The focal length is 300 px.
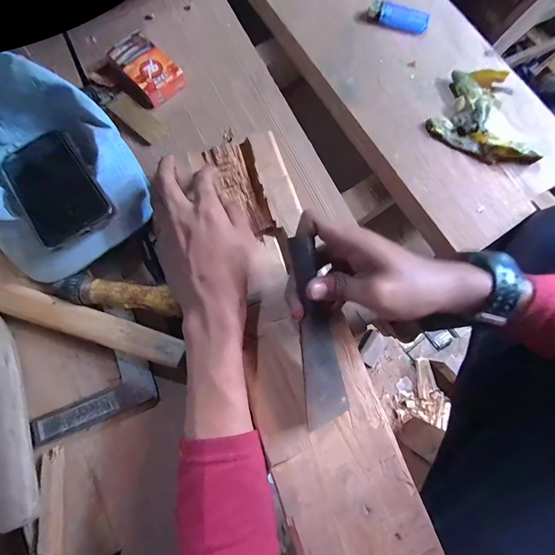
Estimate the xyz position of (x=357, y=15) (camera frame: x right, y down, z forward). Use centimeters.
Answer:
(10.9, -35.5, 41.3)

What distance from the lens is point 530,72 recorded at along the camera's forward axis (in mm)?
1186

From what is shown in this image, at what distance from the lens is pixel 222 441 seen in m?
0.245

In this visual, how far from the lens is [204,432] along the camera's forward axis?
245mm

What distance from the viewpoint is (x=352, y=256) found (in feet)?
0.776

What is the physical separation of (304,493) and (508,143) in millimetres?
433

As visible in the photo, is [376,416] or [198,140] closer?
[376,416]

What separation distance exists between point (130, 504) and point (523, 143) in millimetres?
575

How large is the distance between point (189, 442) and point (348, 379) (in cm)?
15.1

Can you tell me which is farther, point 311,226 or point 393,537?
point 393,537

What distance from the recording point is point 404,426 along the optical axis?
951 millimetres

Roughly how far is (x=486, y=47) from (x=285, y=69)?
27.1cm

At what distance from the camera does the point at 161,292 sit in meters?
0.297

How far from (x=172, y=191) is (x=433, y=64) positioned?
1.255ft

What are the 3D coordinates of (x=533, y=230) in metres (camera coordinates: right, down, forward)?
(0.302, -0.055, 0.359)

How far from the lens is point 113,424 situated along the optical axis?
0.966 feet

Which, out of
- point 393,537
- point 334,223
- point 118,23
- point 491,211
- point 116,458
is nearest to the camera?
point 334,223

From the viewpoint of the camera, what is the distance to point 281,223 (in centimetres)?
32.3

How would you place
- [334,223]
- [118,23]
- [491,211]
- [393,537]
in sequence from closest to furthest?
[334,223], [393,537], [491,211], [118,23]

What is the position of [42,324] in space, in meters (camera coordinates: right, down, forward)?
(-0.230, 0.046, 0.299)

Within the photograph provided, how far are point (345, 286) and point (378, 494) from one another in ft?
0.632

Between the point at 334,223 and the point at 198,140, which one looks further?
the point at 198,140

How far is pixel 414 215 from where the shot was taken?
1.215 feet
